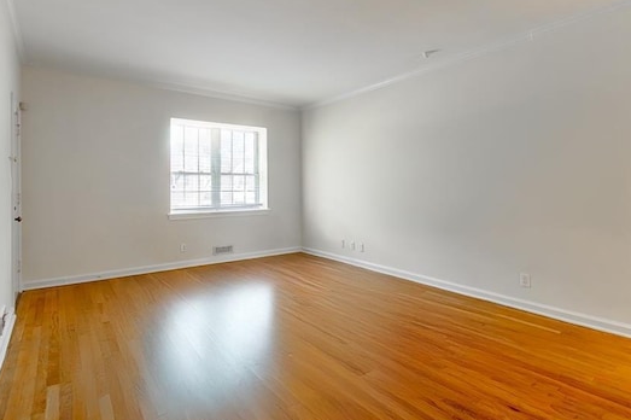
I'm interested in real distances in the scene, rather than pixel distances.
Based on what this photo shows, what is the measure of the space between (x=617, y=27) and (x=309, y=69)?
9.67 feet

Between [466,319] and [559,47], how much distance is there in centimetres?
255

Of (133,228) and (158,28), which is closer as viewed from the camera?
(158,28)

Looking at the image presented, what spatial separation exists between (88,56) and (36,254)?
2.39 meters

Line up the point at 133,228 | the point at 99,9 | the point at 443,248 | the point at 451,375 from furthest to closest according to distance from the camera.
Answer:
1. the point at 133,228
2. the point at 443,248
3. the point at 99,9
4. the point at 451,375

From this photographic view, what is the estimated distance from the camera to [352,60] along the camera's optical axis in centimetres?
399

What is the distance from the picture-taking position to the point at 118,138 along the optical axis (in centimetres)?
478

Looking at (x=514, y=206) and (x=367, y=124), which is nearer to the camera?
(x=514, y=206)

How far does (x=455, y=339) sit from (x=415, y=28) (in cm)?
271

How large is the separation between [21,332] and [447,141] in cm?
444

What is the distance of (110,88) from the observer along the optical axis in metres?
4.68

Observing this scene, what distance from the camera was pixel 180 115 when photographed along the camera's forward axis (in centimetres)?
520

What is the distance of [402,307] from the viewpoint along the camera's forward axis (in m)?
3.56

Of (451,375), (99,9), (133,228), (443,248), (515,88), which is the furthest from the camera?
(133,228)

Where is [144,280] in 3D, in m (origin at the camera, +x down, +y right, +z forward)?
(0.90, -2.20, 4.65)

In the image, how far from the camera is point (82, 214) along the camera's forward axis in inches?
180

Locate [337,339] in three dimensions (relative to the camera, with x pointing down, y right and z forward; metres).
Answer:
(1.02, 0.17, 2.84)

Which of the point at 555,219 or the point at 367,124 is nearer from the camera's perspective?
the point at 555,219

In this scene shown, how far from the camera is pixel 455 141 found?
12.8 ft

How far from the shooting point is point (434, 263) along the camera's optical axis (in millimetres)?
4228

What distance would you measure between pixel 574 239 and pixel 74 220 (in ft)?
18.0

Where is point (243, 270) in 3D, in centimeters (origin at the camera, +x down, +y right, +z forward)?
(86, -103, 514)

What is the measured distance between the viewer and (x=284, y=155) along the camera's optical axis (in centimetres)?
633
